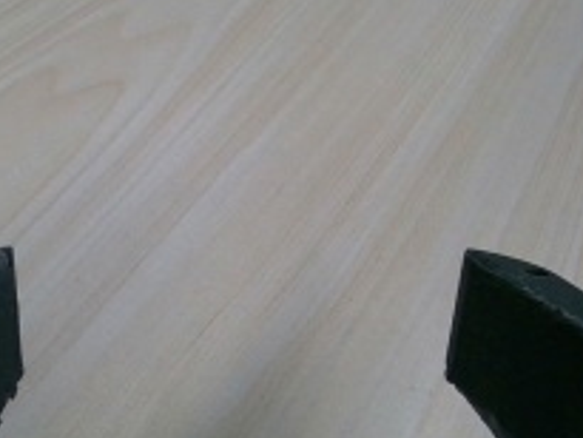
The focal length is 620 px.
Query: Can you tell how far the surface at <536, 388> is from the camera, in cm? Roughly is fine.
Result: 9
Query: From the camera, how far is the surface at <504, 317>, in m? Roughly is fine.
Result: 0.09
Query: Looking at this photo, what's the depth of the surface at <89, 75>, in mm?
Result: 204
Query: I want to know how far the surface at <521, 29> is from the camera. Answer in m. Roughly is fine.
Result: 0.28
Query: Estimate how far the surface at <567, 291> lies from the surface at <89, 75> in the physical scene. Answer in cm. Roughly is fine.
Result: 17
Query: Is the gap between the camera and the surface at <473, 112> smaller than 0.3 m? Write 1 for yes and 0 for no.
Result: 1
